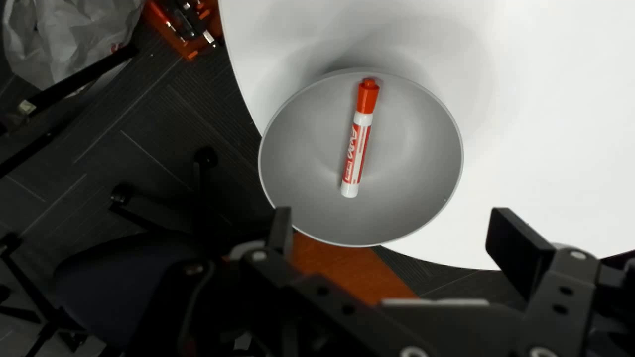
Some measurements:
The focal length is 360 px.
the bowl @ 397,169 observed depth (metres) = 0.373
